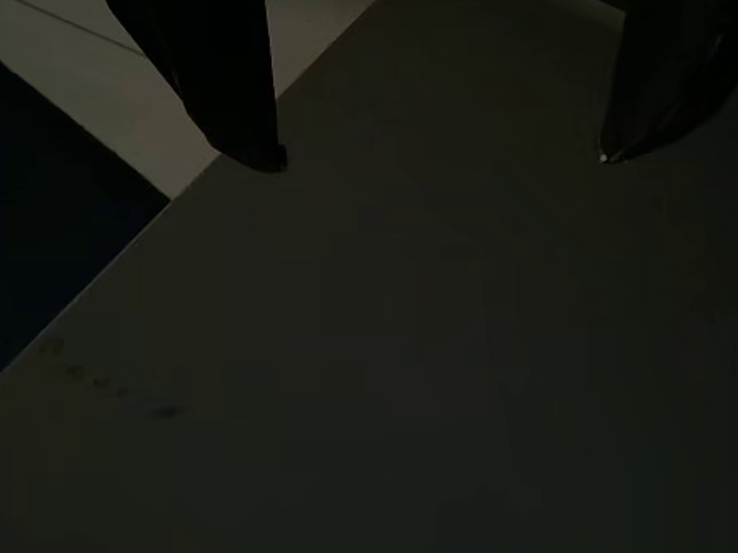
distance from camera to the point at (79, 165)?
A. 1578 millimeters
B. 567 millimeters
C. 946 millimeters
C. 946 millimeters
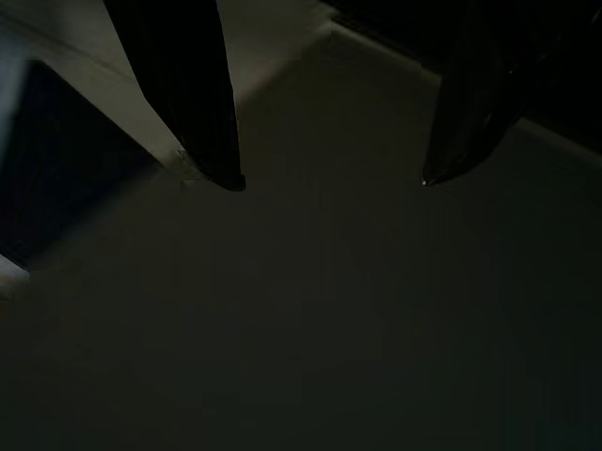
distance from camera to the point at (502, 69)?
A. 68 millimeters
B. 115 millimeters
A. 68 millimeters
